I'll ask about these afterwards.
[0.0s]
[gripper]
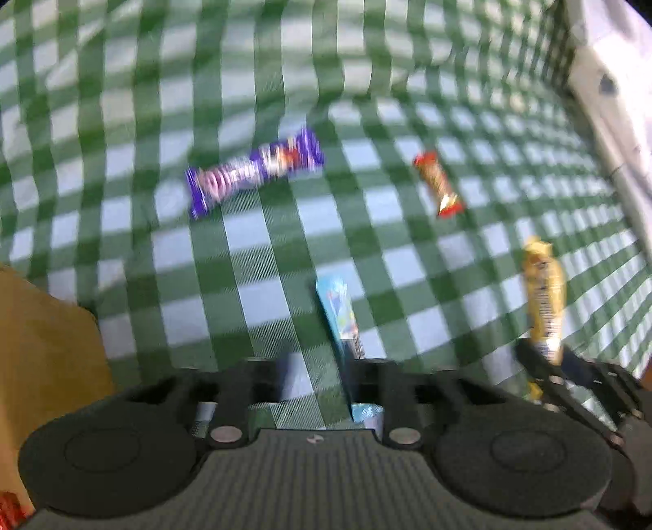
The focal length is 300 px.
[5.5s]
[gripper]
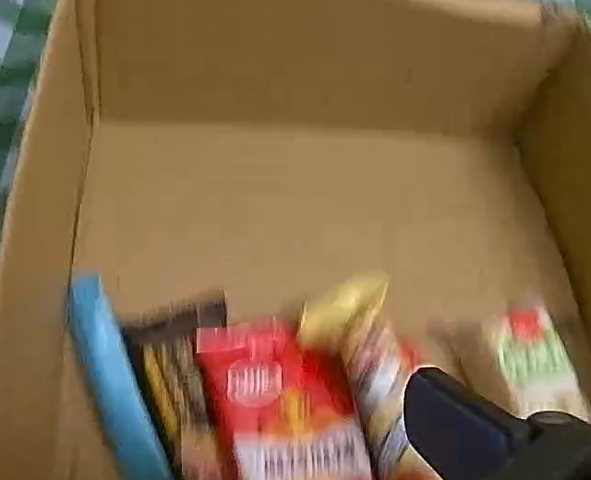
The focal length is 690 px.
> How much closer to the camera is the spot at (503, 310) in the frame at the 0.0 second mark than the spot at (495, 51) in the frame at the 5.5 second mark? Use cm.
11.6 cm
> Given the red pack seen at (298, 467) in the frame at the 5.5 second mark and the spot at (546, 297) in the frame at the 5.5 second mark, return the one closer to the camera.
The red pack seen at (298, 467) in the frame at the 5.5 second mark
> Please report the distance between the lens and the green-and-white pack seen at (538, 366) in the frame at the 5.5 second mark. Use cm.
Around 28.9 cm
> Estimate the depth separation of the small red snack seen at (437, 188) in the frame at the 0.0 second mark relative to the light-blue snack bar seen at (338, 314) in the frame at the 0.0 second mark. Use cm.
Around 5.4 cm
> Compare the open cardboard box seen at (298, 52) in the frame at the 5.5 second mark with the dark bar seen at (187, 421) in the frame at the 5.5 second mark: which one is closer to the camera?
The dark bar
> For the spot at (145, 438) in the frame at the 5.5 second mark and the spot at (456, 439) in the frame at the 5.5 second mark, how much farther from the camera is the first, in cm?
Around 13.4 cm
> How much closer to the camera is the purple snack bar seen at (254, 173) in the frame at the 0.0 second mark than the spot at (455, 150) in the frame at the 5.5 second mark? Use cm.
17.7 cm
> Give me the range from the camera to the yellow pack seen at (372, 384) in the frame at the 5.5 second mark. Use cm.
Around 26.4 cm
